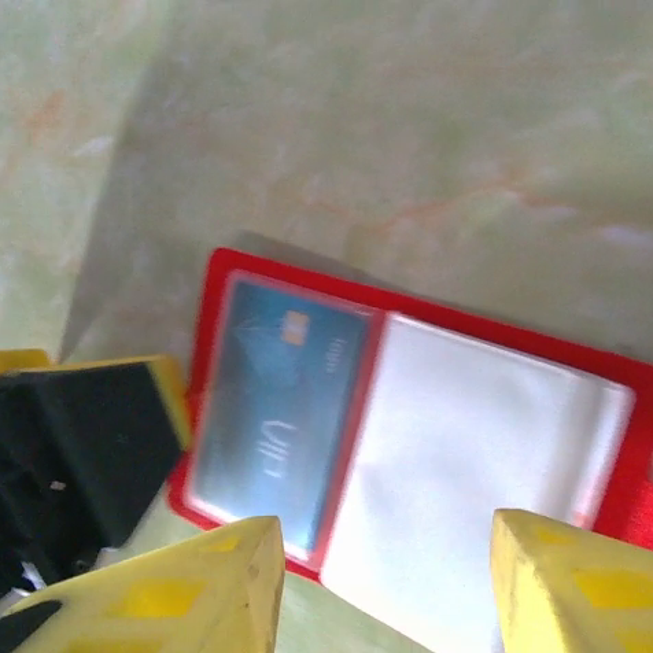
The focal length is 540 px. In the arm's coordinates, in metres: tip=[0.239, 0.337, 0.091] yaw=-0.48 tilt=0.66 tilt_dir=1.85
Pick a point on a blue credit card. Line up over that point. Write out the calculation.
Blue credit card: pixel (275, 398)
Going straight down, the gripper lands at: (505, 456)
Error right in the picture ~ -0.087 m
Error up in the picture ~ 0.015 m
Picture right, in the arm's axes = (cos(yaw), sin(yaw)) = (cos(-0.48), sin(-0.48)) = (0.887, -0.462)
Picture up, in the arm's axes = (-sin(yaw), cos(yaw)) = (0.462, 0.887)
Move = error right * picture right + error up * picture up = -0.087 * (0.887, -0.462) + 0.015 * (0.462, 0.887) = (-0.070, 0.053) m
New position = tip + move = (0.239, 0.337) + (-0.070, 0.053) = (0.169, 0.390) m
Distance to move = sqrt((-0.070)**2 + 0.053**2) = 0.088 m
Already lined up (within 0.02 m)? 0.088 >= 0.02, so no
